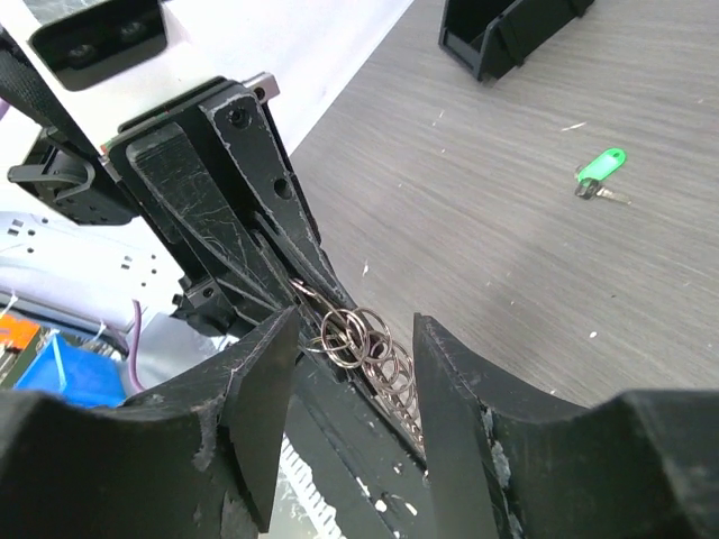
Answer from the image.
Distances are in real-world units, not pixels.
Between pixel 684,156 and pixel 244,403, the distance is 470 mm.
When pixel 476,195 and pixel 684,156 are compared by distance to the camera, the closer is pixel 684,156.
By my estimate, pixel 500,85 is 565 mm from the camera.
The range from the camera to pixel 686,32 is 450 mm.
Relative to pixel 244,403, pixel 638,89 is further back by 371 mm.
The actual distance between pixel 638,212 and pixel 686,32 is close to 213 mm.
